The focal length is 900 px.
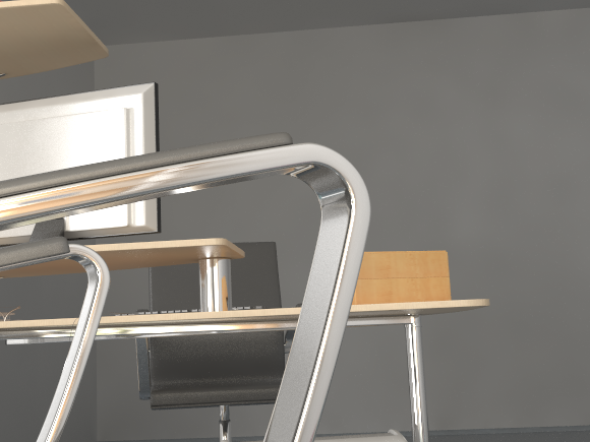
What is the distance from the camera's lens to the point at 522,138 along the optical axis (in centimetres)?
652

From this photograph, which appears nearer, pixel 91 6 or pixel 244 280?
pixel 244 280

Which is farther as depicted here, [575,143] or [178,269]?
[575,143]

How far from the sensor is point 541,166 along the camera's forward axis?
255 inches

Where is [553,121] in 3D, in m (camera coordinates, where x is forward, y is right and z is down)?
(6.52, 1.86, -0.72)

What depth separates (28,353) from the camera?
5.28m

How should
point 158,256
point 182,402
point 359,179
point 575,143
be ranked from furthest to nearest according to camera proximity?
1. point 575,143
2. point 182,402
3. point 158,256
4. point 359,179

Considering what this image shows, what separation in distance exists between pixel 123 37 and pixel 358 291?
204 inches

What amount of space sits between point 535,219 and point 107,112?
15.7 ft

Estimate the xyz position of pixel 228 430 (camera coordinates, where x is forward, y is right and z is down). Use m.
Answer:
(3.03, -0.22, 0.70)

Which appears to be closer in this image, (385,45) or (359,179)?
(359,179)

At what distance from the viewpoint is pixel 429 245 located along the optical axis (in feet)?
21.3

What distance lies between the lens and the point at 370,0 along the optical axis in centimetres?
624

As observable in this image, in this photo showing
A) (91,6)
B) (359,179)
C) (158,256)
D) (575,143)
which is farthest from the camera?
(575,143)

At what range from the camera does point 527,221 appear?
254 inches

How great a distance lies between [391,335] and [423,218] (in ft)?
2.84

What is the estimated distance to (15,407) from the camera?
16.6 ft

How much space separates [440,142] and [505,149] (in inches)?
18.0

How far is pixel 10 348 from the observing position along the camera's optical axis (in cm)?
502

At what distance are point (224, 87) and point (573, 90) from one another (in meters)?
2.55

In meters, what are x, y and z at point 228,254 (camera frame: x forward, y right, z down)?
(2.17, -0.16, 0.08)

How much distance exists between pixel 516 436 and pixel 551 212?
1.57 m

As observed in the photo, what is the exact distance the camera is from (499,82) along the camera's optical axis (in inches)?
259
